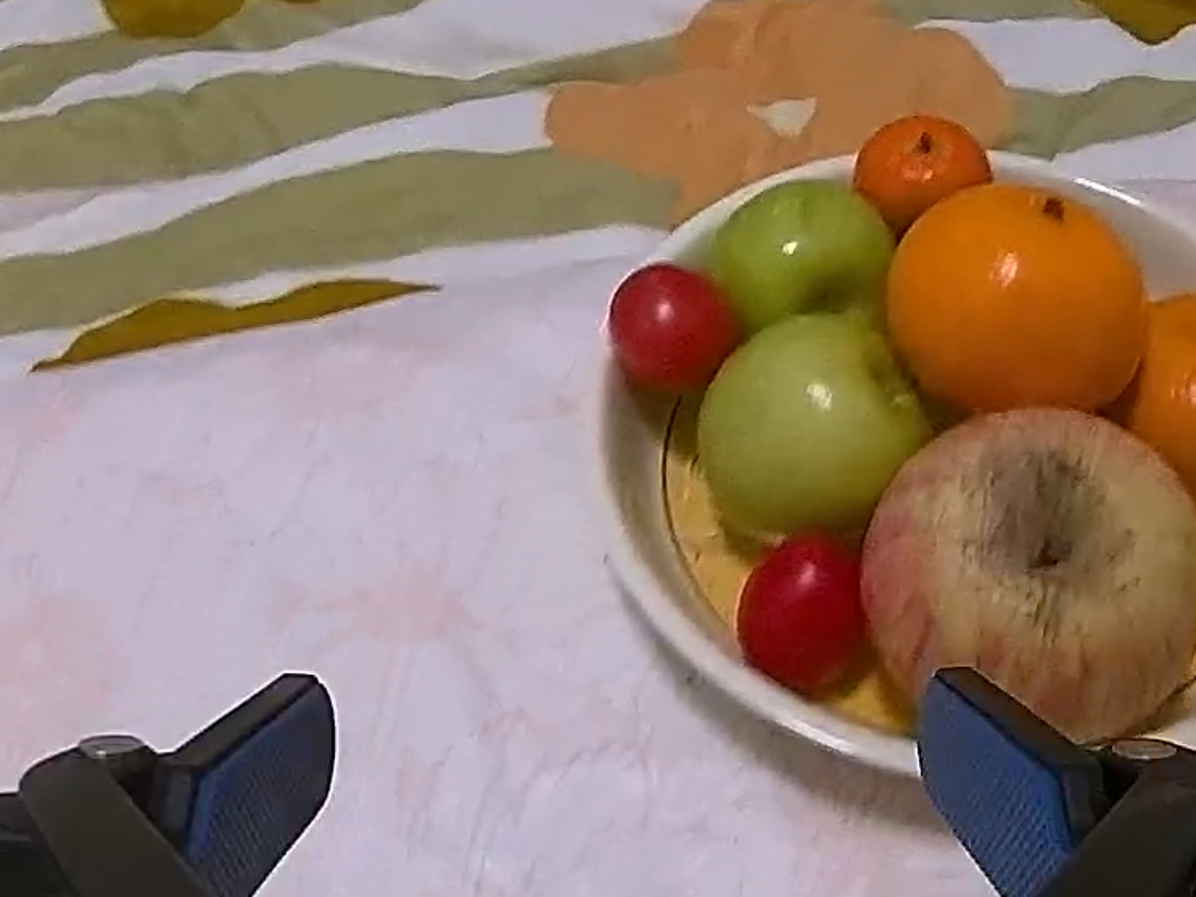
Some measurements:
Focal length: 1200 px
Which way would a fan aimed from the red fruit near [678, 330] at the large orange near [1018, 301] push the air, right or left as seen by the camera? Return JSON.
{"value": "right"}
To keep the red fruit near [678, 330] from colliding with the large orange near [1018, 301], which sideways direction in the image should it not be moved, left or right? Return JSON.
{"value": "right"}
